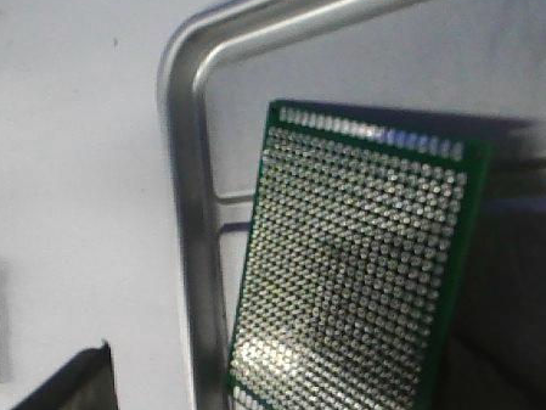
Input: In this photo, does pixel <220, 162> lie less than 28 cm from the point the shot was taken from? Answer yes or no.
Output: Yes.
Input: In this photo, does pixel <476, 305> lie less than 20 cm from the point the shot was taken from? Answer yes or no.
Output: Yes.
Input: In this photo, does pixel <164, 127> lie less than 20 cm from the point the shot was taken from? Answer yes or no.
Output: Yes.
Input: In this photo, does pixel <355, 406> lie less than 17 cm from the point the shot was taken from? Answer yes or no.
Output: Yes.
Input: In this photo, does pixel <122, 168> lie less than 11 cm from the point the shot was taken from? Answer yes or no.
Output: No.
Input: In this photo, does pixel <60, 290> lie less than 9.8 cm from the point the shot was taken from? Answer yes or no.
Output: No.
